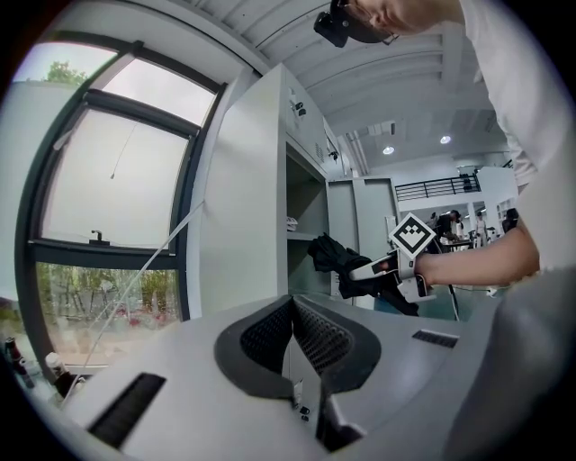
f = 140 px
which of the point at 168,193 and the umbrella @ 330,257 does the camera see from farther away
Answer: point at 168,193
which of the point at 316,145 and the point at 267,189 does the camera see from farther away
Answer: point at 316,145
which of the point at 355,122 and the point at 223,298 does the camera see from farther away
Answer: point at 355,122
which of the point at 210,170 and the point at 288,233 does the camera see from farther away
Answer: point at 210,170
